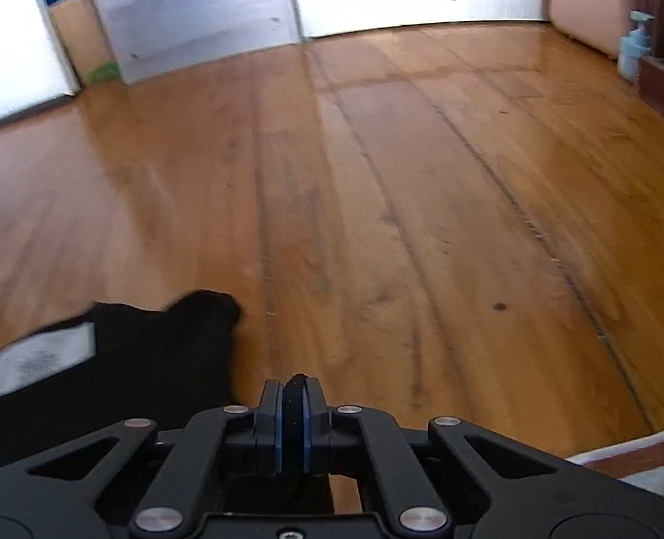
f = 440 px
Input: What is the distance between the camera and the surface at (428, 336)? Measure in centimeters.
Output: about 33.7 cm
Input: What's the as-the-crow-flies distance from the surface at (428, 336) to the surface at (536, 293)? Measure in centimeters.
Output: about 10.4 cm
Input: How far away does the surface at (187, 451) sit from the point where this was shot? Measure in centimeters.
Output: about 7.4 cm
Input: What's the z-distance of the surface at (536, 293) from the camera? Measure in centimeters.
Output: about 35.1 cm
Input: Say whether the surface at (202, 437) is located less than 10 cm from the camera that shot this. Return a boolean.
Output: true
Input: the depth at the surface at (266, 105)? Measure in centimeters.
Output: about 70.1 cm
